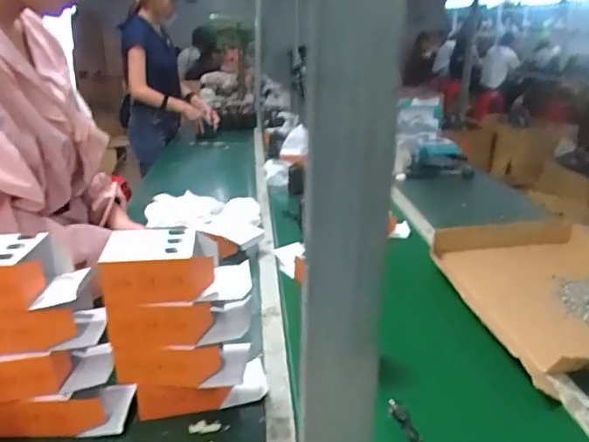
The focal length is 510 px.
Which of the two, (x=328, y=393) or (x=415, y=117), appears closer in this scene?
(x=328, y=393)

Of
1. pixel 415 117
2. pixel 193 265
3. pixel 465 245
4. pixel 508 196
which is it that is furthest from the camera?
pixel 415 117

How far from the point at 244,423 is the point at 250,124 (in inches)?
91.74

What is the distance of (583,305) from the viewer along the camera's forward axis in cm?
98.4

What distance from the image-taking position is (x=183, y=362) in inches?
26.50

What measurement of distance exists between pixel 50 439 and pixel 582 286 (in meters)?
0.996

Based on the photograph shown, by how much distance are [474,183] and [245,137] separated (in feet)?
4.490

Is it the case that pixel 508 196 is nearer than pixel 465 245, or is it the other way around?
pixel 465 245

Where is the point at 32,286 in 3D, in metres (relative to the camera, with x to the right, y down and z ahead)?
(-0.309, 0.077, 0.604)

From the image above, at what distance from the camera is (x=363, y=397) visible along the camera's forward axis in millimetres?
226

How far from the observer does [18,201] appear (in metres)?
0.761

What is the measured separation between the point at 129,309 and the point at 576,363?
2.168 feet

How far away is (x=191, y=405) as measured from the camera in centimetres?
71.4

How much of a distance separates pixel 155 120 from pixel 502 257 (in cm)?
173.6

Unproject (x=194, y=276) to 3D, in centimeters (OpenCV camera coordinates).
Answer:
(-12.4, 6.9, 63.4)

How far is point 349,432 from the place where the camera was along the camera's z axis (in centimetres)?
22.6

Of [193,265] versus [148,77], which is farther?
[148,77]

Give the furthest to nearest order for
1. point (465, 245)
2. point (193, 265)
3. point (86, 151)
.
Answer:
point (465, 245), point (86, 151), point (193, 265)

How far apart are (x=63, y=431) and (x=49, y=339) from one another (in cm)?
14.2

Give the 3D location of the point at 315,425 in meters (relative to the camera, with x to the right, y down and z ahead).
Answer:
(0.009, 0.088, 0.220)

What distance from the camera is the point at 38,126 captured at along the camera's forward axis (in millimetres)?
804

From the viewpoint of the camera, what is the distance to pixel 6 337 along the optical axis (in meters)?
0.635

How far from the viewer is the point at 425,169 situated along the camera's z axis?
6.574 ft
